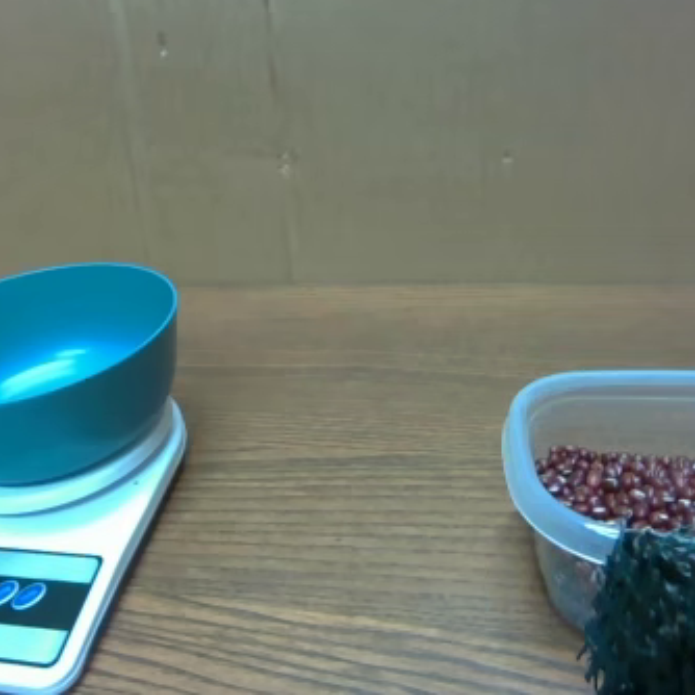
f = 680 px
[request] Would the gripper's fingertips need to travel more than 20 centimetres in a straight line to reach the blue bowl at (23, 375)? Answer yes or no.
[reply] Yes.
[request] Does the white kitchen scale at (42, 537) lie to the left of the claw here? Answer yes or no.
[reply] Yes.
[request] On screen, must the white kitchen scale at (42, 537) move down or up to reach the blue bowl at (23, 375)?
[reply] Up.
